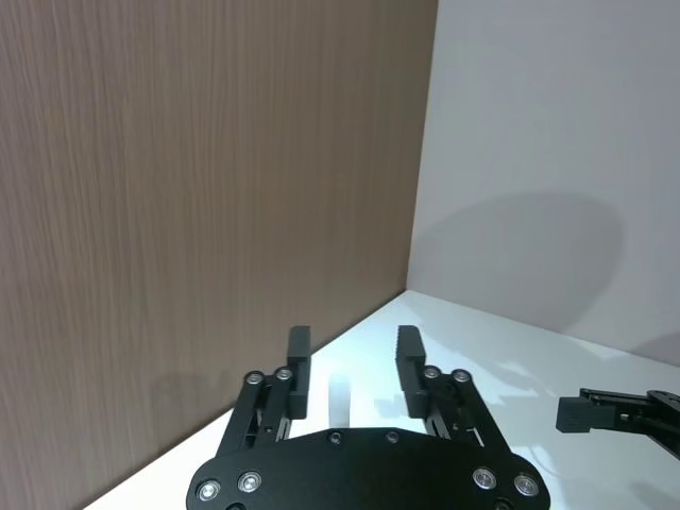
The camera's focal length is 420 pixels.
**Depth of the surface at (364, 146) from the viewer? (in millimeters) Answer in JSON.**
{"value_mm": 590}

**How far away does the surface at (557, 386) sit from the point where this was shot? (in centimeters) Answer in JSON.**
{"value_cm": 56.3}

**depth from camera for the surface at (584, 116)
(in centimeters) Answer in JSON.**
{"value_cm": 59.7}

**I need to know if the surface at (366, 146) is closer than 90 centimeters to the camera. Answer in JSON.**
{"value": true}

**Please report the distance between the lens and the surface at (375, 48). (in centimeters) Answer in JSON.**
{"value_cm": 54.9}

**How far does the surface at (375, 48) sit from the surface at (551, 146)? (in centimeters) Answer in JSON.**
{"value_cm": 30.7}

